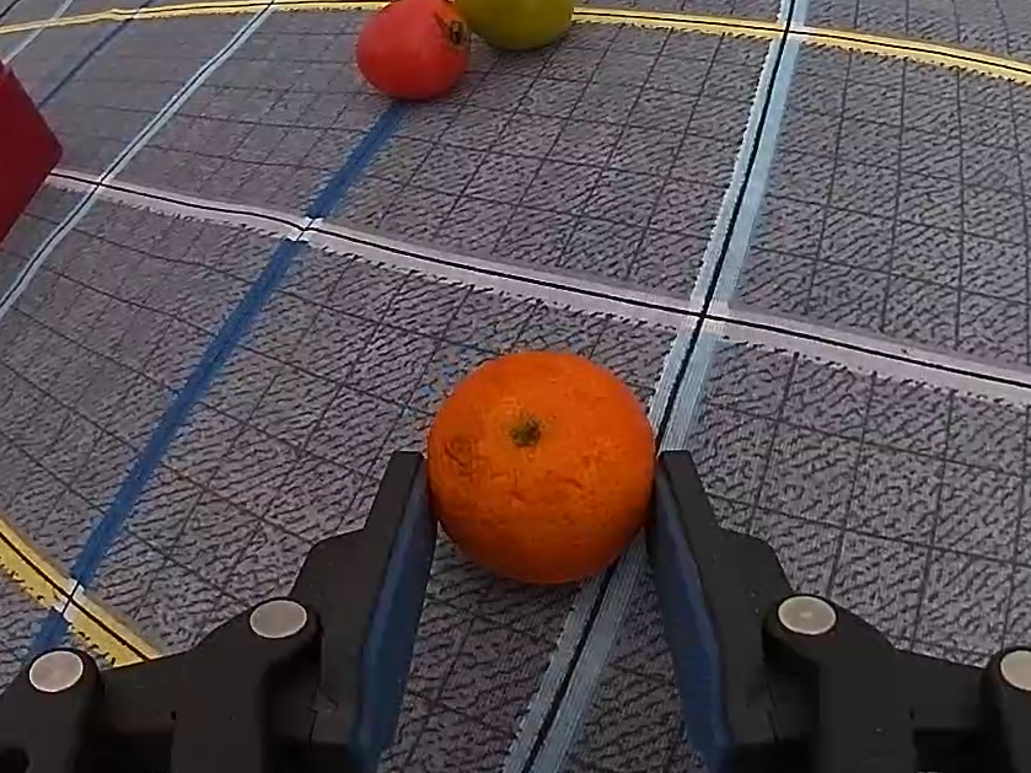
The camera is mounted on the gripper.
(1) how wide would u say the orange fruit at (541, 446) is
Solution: It's about 1.3 inches across.
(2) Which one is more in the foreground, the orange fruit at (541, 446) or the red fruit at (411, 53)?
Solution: The orange fruit is closer to the camera.
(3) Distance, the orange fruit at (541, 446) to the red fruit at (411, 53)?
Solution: They're about 5.4 inches apart.
